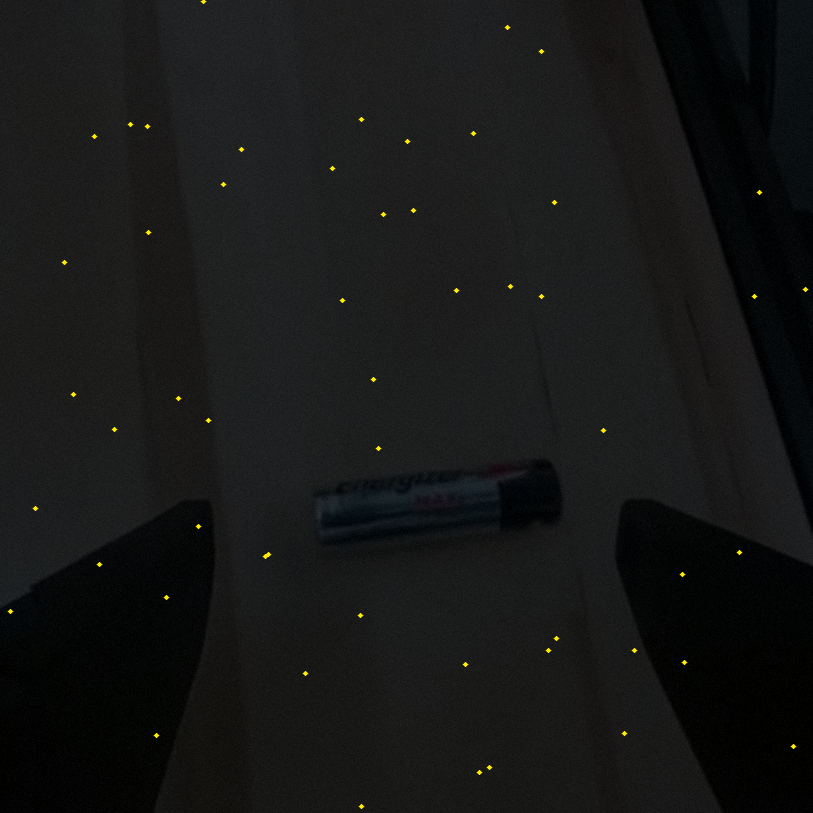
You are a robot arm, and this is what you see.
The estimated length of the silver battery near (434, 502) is five centimetres.
